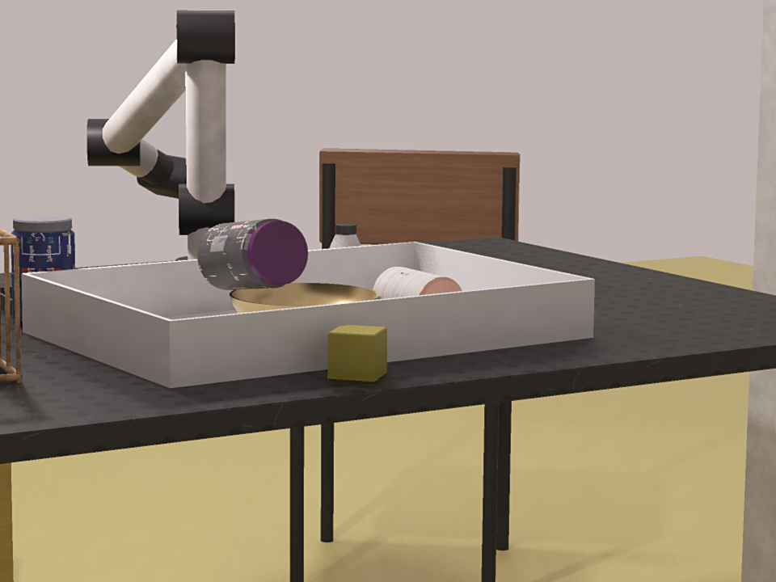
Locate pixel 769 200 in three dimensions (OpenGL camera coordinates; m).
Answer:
(0.705, 0.167, -3.725)

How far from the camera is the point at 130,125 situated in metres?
3.038

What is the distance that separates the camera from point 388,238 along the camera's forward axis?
4.239 meters

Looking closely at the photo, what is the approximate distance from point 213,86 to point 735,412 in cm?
315.9

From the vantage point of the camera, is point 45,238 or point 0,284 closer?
point 45,238

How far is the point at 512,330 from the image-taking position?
2471mm

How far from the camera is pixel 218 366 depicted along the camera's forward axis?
2.246 m

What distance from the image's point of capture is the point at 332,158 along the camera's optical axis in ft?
13.869

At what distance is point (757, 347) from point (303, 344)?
23.04 inches

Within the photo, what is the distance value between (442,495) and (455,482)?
0.415 feet

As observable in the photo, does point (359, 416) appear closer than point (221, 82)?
Yes

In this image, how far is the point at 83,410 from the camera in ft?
6.895

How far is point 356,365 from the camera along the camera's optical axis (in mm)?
2256

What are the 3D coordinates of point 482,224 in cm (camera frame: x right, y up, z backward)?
(19.9, 13.9, -420.8)

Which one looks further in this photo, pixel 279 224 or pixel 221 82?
pixel 221 82

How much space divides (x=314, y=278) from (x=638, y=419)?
2.929 m

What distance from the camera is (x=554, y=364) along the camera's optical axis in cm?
237.1

